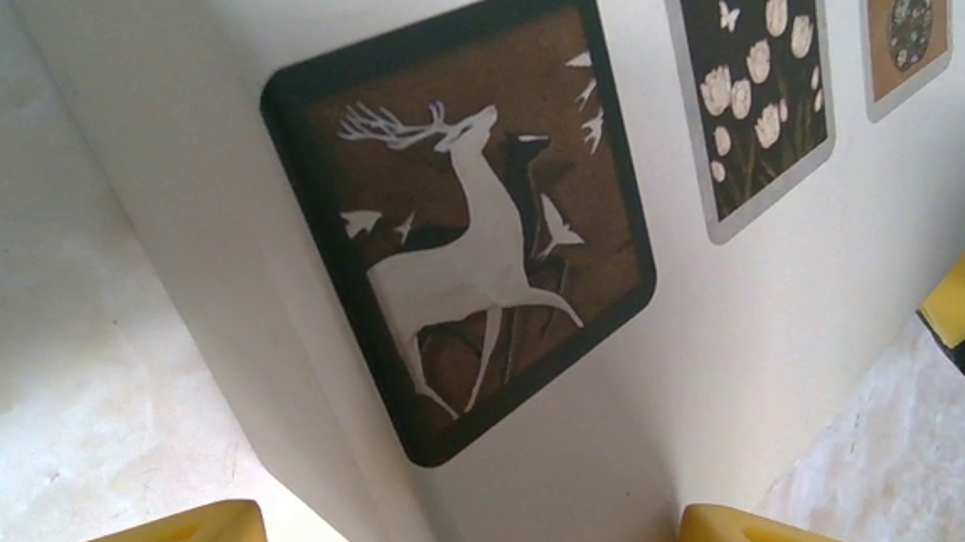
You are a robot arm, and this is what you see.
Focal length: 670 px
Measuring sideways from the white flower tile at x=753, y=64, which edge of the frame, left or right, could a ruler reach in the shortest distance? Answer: right
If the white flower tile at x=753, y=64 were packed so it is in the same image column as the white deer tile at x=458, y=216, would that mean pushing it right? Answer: no
